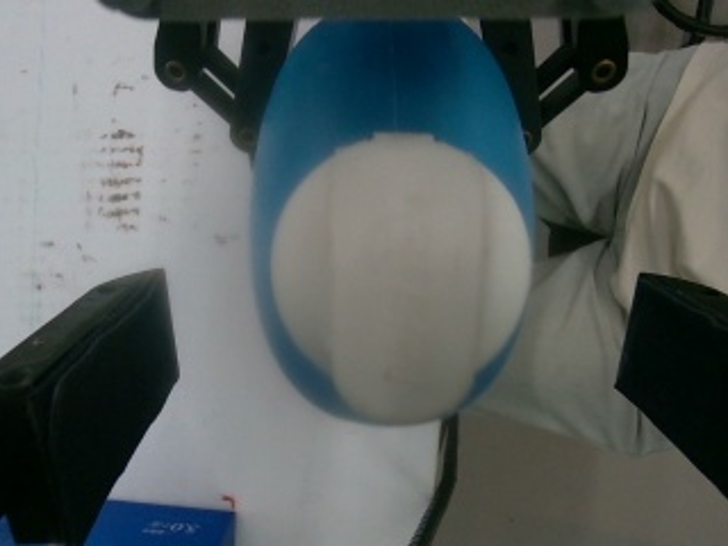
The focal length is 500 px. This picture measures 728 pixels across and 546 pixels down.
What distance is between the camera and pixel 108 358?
2.85 inches

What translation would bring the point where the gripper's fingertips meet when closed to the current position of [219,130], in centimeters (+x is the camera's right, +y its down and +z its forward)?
(-10.9, -10.9, 23.5)

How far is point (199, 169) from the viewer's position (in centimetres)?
34.9

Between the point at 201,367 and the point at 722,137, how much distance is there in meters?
0.449

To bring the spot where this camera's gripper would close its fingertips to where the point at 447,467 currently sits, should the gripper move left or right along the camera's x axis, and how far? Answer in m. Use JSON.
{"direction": "right", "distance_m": 0.057}

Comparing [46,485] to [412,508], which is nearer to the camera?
[46,485]

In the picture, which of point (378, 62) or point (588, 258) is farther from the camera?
point (588, 258)

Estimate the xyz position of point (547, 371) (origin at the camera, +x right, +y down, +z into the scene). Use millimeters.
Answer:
(175, 95, 477)

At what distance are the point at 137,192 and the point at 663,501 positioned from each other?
3.820 ft

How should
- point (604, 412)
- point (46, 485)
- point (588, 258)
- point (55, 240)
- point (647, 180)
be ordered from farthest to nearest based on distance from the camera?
1. point (588, 258)
2. point (604, 412)
3. point (647, 180)
4. point (55, 240)
5. point (46, 485)

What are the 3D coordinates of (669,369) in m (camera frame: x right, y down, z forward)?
(0.051, 0.016, 0.083)

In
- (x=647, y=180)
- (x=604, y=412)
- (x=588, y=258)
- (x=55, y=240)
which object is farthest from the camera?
(x=588, y=258)

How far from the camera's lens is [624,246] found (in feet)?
1.524

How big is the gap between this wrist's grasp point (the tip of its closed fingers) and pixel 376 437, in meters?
0.264

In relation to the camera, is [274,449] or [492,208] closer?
[492,208]

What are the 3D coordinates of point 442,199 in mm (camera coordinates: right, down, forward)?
(11, -10, 70)

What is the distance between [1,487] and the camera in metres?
0.059

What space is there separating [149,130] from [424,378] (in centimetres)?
34.1

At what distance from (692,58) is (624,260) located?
0.631ft

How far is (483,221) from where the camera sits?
0.071 m

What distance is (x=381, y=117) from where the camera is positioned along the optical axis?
74mm

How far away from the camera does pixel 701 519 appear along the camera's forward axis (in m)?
1.028

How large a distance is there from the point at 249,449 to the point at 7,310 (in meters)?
0.202

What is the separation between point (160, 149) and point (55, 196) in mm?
84

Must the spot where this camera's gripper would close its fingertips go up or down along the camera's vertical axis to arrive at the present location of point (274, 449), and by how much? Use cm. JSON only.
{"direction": "down", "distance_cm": 11.9}

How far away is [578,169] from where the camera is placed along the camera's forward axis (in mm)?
479

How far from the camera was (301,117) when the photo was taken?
0.080m
